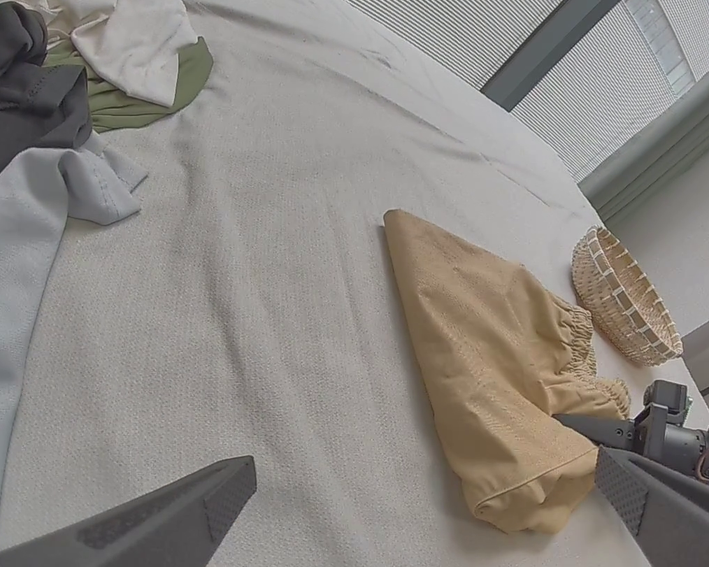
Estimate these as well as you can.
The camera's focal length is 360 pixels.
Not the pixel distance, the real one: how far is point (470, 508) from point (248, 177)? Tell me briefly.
Estimated: 11.1 inches.
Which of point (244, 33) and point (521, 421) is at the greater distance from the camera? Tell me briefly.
Point (244, 33) is deeper.
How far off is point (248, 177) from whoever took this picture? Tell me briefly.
I'd say 11.0 inches.
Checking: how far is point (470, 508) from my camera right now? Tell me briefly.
It's about 7.4 inches away.
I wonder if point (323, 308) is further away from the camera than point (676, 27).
No
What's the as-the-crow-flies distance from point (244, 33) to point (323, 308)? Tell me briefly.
Roughly 15.5 inches in a straight line.
